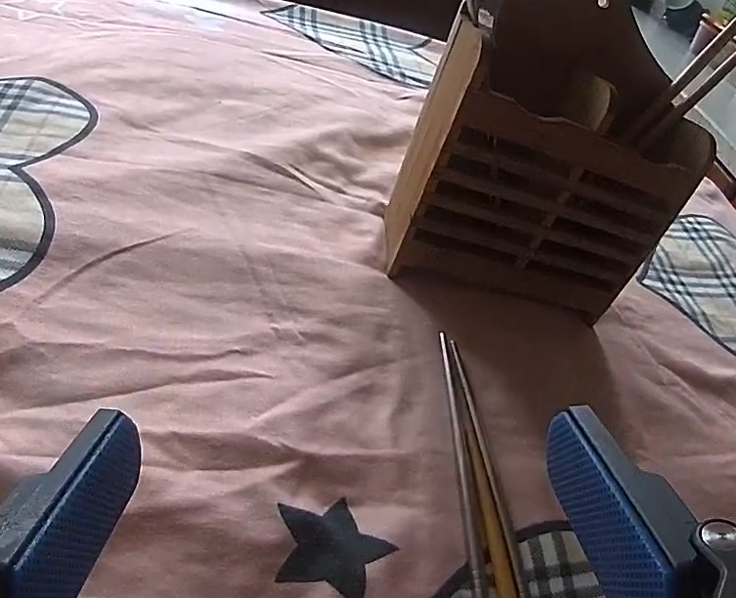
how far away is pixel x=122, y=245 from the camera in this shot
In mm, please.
Pixel x=122, y=245 lies at roughly 272 millimetres from the camera.
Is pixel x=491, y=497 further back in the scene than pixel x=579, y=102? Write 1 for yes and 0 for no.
0
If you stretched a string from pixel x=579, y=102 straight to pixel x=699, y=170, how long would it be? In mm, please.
The real-world distance between pixel x=579, y=102 and pixel x=699, y=170 is approximately 77 millimetres.
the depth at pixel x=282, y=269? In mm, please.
Along the camera's viewing axis, pixel x=282, y=269 is 302 millimetres out.
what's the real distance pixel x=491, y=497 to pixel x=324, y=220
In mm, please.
A string stretched from pixel x=491, y=497 to pixel x=324, y=220 would measure 182 millimetres.
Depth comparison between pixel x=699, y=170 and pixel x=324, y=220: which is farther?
Ranking pixel x=699, y=170 and pixel x=324, y=220 by depth, the farther comes out as pixel x=324, y=220.
